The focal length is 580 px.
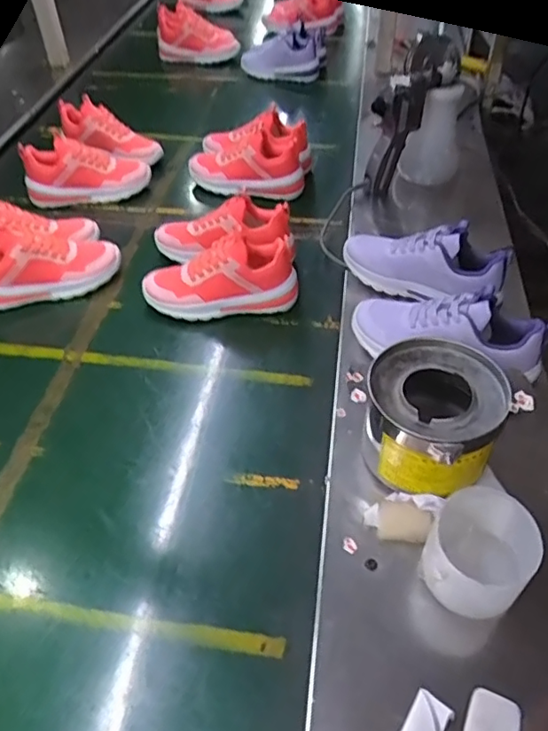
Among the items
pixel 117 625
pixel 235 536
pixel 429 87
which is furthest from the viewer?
pixel 429 87

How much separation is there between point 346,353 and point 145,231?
456 millimetres

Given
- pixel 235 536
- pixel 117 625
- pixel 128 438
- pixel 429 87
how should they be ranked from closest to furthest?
1. pixel 117 625
2. pixel 235 536
3. pixel 128 438
4. pixel 429 87

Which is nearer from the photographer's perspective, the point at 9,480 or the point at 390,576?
the point at 390,576

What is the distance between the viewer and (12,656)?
1.787ft

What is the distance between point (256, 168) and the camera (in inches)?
41.67

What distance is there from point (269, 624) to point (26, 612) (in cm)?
24.1

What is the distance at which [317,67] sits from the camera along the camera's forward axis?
1.44 metres

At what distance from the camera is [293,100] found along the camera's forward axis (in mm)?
1493

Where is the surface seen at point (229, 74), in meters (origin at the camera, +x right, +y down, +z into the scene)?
(-0.115, -0.748, 1.482)

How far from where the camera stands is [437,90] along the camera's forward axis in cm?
93.7

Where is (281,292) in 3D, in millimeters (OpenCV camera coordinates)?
(11, -108, 851)

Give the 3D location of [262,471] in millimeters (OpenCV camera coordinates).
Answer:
(-13, 126, 684)

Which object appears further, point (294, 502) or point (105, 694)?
point (294, 502)

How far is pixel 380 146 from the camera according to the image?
1.05 meters

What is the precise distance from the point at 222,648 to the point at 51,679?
157 millimetres

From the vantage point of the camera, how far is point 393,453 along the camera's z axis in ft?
1.92

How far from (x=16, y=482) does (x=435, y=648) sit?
490 millimetres

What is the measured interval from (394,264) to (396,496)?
1.139 feet

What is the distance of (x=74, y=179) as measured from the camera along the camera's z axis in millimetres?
1048

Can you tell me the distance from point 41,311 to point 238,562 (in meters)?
0.54

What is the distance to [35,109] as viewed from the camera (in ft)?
4.43

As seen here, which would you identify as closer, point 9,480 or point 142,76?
point 9,480
